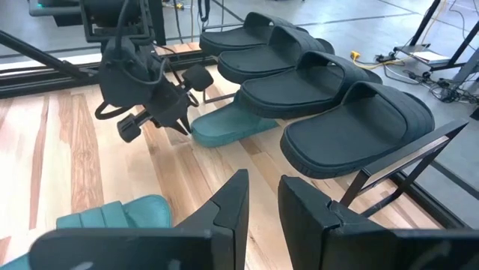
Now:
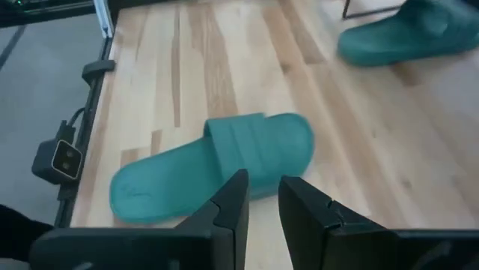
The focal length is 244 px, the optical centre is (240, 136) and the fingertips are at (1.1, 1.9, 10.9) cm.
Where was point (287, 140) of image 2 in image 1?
[146, 220]
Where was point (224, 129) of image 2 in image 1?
[73, 221]
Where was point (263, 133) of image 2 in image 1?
[118, 220]
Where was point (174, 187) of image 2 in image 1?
out of view
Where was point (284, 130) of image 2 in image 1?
[146, 211]
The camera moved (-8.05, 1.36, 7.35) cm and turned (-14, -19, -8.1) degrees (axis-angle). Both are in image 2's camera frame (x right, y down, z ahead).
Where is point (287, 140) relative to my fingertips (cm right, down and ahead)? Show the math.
Same point in image 1: (146, 220)
Lens distortion: small
With the camera's turn undone = (146, 220) rotated by (14, 19, 8.1) degrees = (228, 147)
Shift in x = 228 - 287 = -59 px
Pixels from centre = 228 - 240 = -12 px
Depth = (focal length × move right - pixels from centre × move ahead) / shift = (244 × (-8.05) - (-12) × 7.35) / (-59) = (-1964.2 - (-88.2)) / (-59) = -1876 / (-59) = 31.8 cm
Right of the camera = (x - centre x) × depth / focal length = (287 - 240) × 31.8 / 244 = 6.1 cm
Down from the camera = (y - centre y) × depth / focal length = (140 - 136) × 31.8 / 244 = 0.5 cm
Offset = (right, down, depth) - fingertips = (6.1, 0.5, 31.8) - (1.1, 1.9, 10.9) = (5.0, -1.4, 20.9) cm
Would the fingertips close on that exact spot? no
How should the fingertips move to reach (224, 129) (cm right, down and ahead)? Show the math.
Same point in image 1: (73, 221)
Lens distortion: small
With the camera's turn undone = (73, 221) rotated by (14, 19, 8.1) degrees = (172, 136)
Shift in x = 172 - 224 = -52 px
Pixels from centre = 172 - 240 = -68 px
Depth = (focal length × move right - pixels from centre × move ahead) / shift = (244 × (-8.05) - (-68) × 7.35) / (-52) = (-1964.2 - (-499.8)) / (-52) = -1464.4 / (-52) = 28.2 cm
Right of the camera = (x - centre x) × depth / focal length = (224 - 240) × 28.2 / 244 = -1.8 cm
Down from the camera = (y - centre y) × depth / focal length = (129 - 136) × 28.2 / 244 = -0.8 cm
Offset = (right, down, depth) - fingertips = (-1.8, -0.8, 28.2) - (1.1, 1.9, 10.9) = (-2.9, -2.7, 17.3) cm
Would the fingertips close on that exact spot? no
